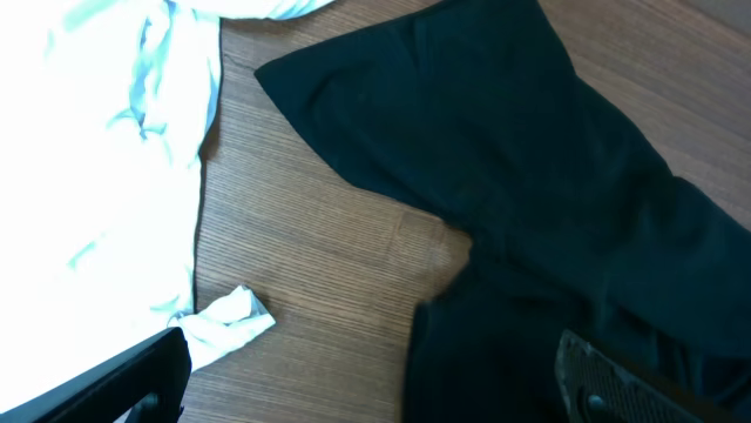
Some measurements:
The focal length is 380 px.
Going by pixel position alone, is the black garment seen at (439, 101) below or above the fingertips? Above.
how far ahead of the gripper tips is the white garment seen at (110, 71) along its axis Approximately 194mm.
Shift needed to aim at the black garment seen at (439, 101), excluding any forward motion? Right by 51mm and up by 16mm.
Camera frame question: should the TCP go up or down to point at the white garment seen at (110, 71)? Up.
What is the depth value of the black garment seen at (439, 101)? Approximately 311mm.
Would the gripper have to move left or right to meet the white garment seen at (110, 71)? Left.
